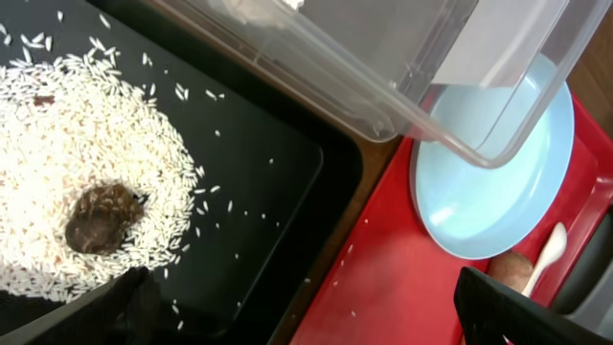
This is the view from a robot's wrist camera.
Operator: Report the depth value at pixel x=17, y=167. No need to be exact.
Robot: About 6 inches
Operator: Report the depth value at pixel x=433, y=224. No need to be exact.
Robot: About 11 inches
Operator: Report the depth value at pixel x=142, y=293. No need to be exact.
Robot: About 3 inches
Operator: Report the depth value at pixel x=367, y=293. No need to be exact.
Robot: About 11 inches
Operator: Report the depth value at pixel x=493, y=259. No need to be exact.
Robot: About 12 inches
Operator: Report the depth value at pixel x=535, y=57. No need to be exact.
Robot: About 6 inches
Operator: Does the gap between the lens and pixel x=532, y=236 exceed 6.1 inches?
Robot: Yes
